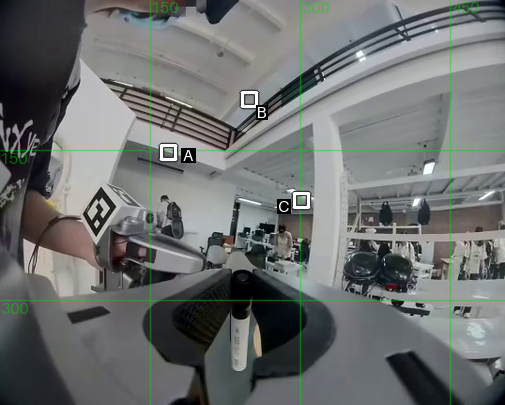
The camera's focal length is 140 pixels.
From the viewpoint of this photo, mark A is 2.68 m away.
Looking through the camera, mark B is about 3.97 m away.
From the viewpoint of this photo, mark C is 5.37 m away.
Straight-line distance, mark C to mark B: 4.04 m.
